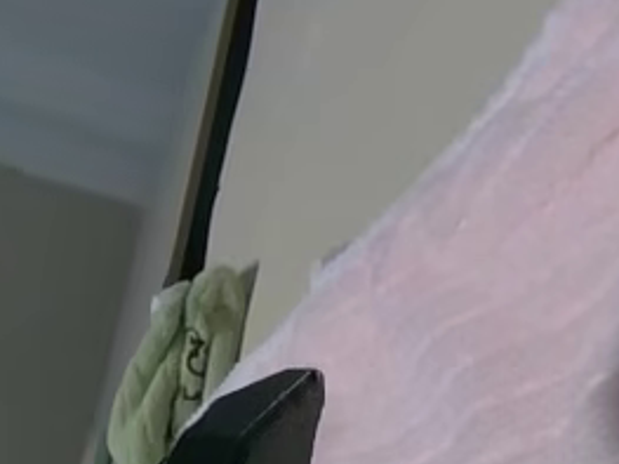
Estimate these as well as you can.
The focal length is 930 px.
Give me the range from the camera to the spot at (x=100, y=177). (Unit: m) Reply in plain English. The depth of the spot at (x=100, y=177) is 2.10 m.
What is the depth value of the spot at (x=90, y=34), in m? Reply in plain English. The distance from the camera to the spot at (x=90, y=34) is 1.74 m.
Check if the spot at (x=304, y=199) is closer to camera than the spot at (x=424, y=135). No.
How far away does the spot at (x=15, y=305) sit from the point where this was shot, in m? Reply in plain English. From the lens, the spot at (x=15, y=305) is about 1.96 m away.
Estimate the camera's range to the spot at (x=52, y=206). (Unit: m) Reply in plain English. From the viewpoint of this photo, the spot at (x=52, y=206) is 2.05 m away.
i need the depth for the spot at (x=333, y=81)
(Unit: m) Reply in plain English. The camera sees the spot at (x=333, y=81) at a depth of 0.59 m.
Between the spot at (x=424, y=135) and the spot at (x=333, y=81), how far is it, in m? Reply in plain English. The spot at (x=333, y=81) and the spot at (x=424, y=135) sit about 0.24 m from each other.
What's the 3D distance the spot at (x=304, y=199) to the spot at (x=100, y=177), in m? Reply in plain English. In the real scene, the spot at (x=304, y=199) and the spot at (x=100, y=177) are separated by 1.60 m, point to point.
